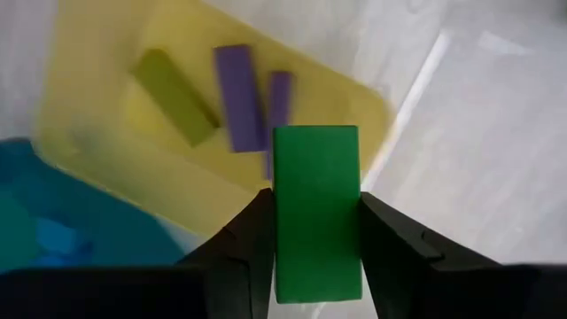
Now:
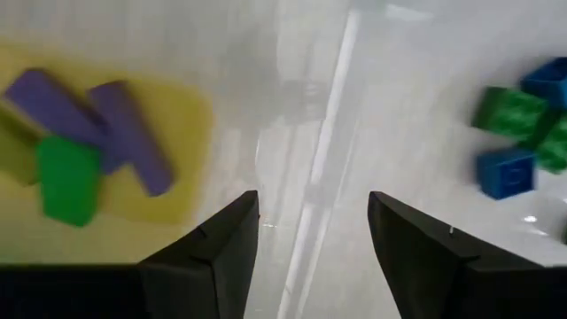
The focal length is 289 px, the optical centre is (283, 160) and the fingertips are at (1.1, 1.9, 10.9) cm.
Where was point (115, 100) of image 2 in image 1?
[285, 88]
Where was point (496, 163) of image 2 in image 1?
out of view
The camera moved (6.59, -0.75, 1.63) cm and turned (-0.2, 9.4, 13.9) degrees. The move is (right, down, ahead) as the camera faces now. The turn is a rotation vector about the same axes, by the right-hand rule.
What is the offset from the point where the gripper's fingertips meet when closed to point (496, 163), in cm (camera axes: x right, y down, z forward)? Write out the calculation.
Same point in image 1: out of view, so can't triangulate
Depth by eye ≈ 21.5 cm
Right of the camera ≈ 16.1 cm
Down from the camera ≈ 0.2 cm
From the fingertips = (right, down, depth) - fingertips = (16.1, 0.2, 21.5) - (1.1, 1.9, 10.9) = (15.0, -1.7, 10.6) cm
Between the fingers? no
